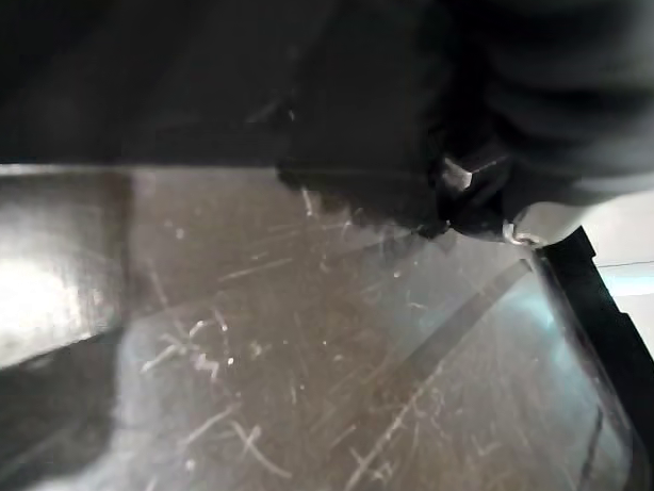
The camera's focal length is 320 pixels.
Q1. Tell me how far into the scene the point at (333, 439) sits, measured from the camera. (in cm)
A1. About 6.8 centimetres.

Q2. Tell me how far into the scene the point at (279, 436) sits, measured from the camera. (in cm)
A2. About 6.1 centimetres.

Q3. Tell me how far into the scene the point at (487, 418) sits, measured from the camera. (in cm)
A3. About 10.3 centimetres.

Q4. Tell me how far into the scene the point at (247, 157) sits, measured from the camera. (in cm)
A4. About 9.9 centimetres.

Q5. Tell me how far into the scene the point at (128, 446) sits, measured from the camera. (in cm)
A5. About 6.4 centimetres.

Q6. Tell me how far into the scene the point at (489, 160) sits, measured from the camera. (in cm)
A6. About 8.4 centimetres.

